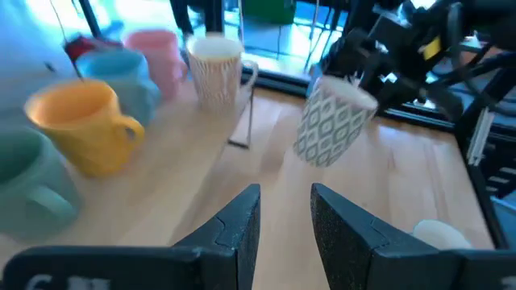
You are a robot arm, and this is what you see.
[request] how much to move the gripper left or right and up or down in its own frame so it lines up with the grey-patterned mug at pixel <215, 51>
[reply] 8.0cm left, then 5.7cm up.
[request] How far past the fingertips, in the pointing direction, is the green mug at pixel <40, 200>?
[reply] 10.6cm.
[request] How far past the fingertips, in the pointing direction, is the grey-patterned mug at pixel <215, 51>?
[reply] 32.7cm.
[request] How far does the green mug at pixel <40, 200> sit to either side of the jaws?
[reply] 21.0cm left.
